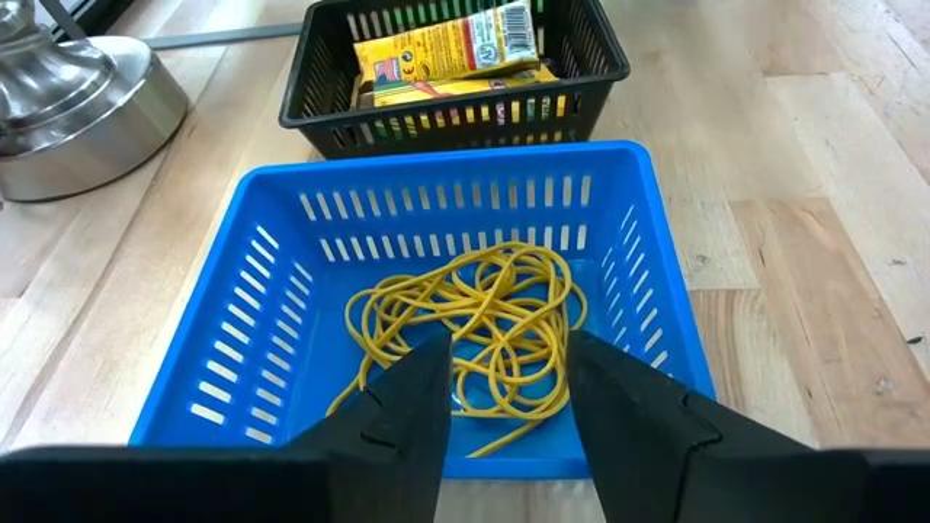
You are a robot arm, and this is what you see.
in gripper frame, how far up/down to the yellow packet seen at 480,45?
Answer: Up by 7.9 cm
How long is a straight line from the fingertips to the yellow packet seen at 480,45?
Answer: Approx. 17.7 cm
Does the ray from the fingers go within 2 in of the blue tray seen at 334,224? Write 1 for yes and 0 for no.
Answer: 0
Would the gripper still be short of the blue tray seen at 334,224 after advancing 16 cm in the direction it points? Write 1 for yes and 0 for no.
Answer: 0
